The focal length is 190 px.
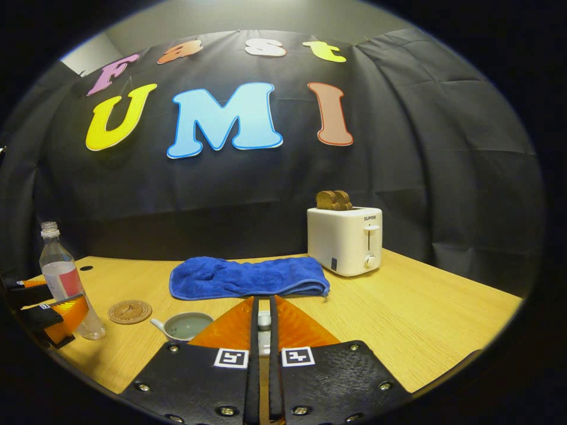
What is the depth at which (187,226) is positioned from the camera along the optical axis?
21.01 inches

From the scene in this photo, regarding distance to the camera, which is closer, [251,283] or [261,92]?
[251,283]

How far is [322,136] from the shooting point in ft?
2.02

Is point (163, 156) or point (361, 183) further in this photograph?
point (361, 183)

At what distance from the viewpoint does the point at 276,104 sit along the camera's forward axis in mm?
573

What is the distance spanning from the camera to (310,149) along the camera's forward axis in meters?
0.60

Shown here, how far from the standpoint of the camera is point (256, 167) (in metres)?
0.57

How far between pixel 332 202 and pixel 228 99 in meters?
0.53

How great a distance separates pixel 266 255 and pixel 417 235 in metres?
0.55

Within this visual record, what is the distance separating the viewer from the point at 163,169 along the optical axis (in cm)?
50.1

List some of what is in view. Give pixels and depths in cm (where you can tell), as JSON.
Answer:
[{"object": "folded blue towel", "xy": [249, 278], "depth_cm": 36.7}, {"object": "round coaster", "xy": [130, 311], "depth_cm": 18.9}, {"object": "white toaster", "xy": [347, 239], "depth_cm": 37.7}, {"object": "bottle", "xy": [59, 278]}, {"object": "small white teapot lid", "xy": [264, 321]}]

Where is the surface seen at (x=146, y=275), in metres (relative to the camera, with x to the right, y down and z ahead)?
(-0.362, 0.193, 0.382)

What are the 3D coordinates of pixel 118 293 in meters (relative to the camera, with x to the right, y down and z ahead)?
(-0.352, 0.200, 0.256)

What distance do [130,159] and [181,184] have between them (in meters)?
0.24

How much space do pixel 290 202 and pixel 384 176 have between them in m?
0.39

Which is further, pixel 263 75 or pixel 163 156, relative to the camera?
pixel 263 75

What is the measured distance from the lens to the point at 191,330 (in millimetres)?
148

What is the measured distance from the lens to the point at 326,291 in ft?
0.94
